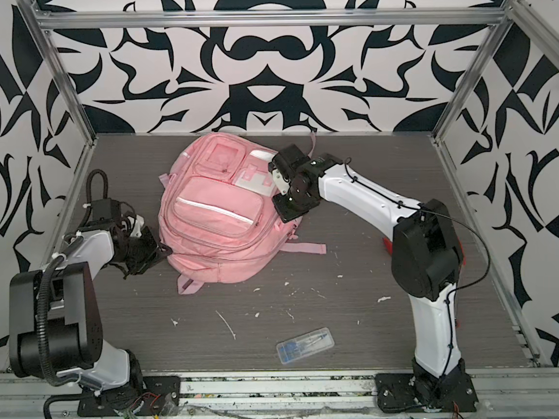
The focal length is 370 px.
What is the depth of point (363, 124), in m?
1.268
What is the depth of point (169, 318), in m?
0.860
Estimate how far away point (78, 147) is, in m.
1.266
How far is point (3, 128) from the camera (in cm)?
85.6
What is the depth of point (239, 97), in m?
1.179
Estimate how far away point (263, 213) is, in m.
0.940
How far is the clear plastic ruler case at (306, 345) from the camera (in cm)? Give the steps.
Physical size ≈ 13.4 cm
Edge pixels: (277, 355), (334, 335)
Size in the image = √((334 - 277)² + (355 - 335)²) = 60 px
Depth = focal length · physical size / size in the image = 370 · 13.4 / 60 = 82.6 cm
